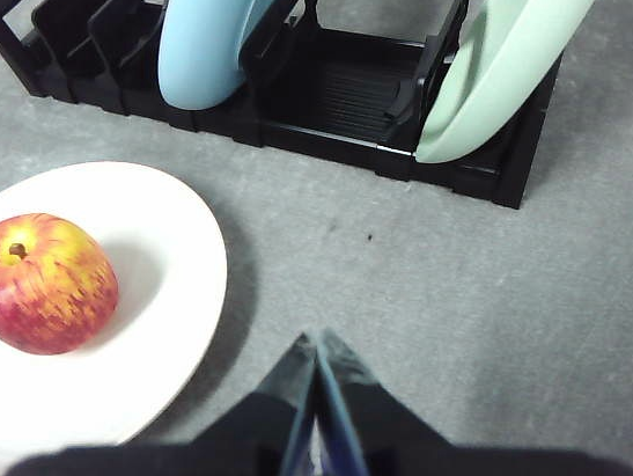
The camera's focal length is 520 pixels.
Operator: Find the distance between the plate @ (169,234) and the camera. Use centimeters.
Robot: The plate @ (169,234) sits about 32.7 centimetres away.
Operator: Work out whether pixel (602,111) or pixel (88,85) is the more distant one.
Robot: Pixel (88,85) is farther.
Operator: Next, the distance between the plate @ (169,234) and pixel (88,85). Use centimeters.
Robot: About 16.6 centimetres, straight-line.
Operator: pixel (133,220) vs pixel (365,23), which is further away
Robot: Looks like pixel (365,23).
Operator: Please report the distance between the lens and pixel (134,21). Use centimeters.
Robot: 43.1 centimetres from the camera.
Operator: Find which of pixel (42,165) and pixel (416,178) lies farther from the camera.
Robot: Pixel (42,165) is the farther one.
Operator: What's the length of the vector from pixel (42,165) to pixel (602,111) in centimeters?
Robot: About 40.0 centimetres, straight-line.
